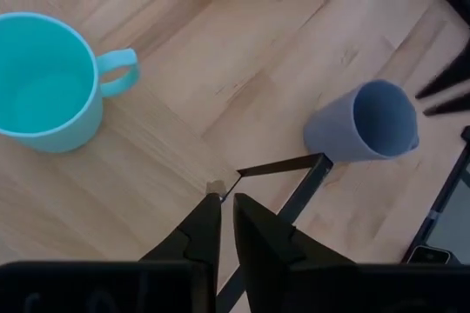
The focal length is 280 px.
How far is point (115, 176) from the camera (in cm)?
28.0
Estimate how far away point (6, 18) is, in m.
0.18
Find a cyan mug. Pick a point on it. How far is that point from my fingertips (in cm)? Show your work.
Where the fingertips would meet: pixel (227, 208), depth ≈ 11.0 cm
Cyan mug: pixel (30, 83), depth ≈ 25.1 cm
Ahead = object depth - fingertip depth = 25.1 - 11.0 = 14.1 cm
Right of the fingertips ≈ -16.4 cm
Down from the fingertips ≈ -8.8 cm
Total distance = √(ahead² + right² + down²) = √(14.1² + (-16.4)² + (-8.8)²) = 23.3 cm
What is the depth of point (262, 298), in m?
0.07
